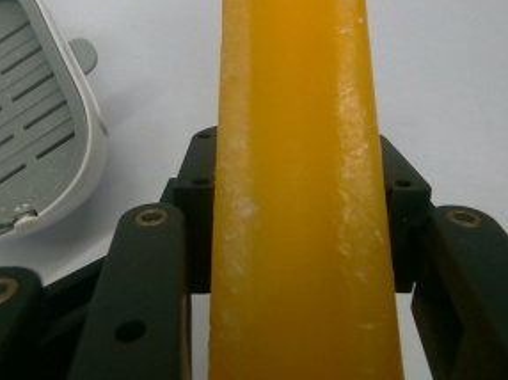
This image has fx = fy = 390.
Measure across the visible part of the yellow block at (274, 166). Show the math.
Real span ≈ 3.2 cm
Edges: (217, 166), (380, 166)
Apparent span = 380 − 217 = 163 px
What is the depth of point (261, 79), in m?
0.08
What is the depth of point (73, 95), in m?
0.17
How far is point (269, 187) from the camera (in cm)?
7.3
